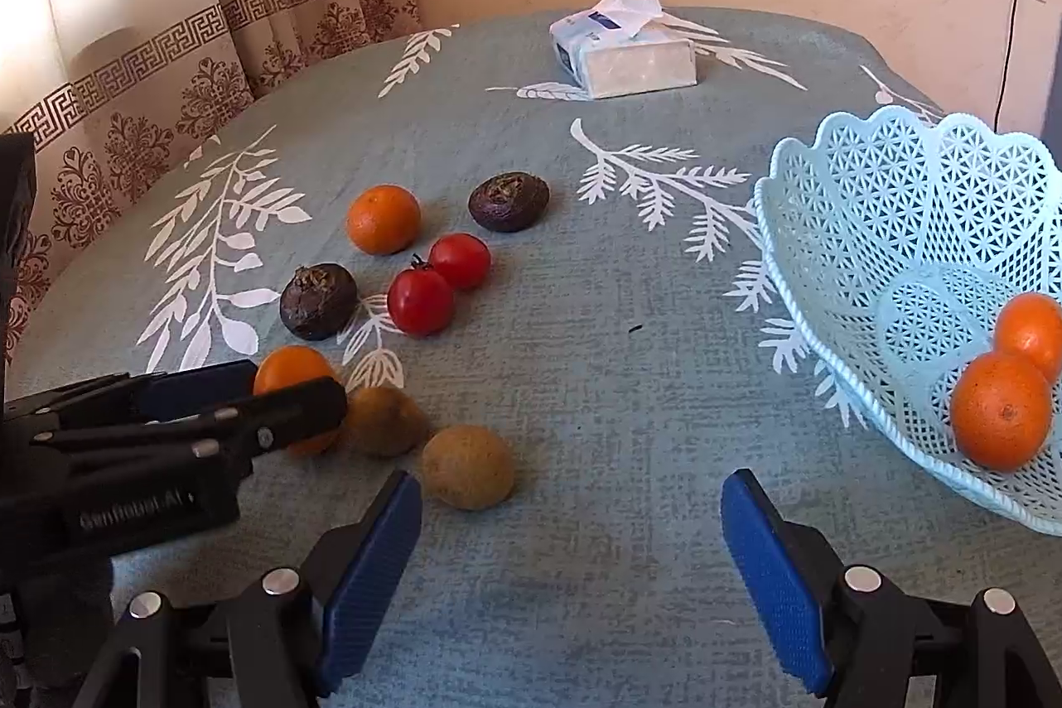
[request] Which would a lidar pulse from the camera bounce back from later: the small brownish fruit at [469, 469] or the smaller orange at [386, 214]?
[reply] the smaller orange
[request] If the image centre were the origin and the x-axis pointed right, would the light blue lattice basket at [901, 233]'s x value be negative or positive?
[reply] positive
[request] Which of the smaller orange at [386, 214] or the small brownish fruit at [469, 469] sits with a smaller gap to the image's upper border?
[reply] the smaller orange
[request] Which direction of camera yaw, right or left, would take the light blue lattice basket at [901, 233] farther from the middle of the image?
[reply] left
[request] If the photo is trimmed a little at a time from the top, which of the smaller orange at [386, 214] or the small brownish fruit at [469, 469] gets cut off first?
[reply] the smaller orange
